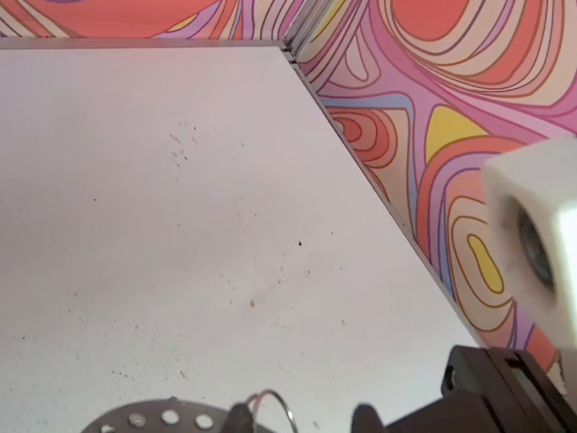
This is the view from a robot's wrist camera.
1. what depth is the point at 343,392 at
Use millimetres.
Approximately 558 millimetres.
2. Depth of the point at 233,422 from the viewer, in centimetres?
9.0 centimetres from the camera.
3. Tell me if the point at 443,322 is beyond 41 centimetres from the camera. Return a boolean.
True
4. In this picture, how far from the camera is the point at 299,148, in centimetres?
That's 73.9 centimetres.
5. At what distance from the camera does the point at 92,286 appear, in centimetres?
47.4 centimetres, roughly.
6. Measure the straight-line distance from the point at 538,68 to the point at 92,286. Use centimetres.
61.3 centimetres or so.
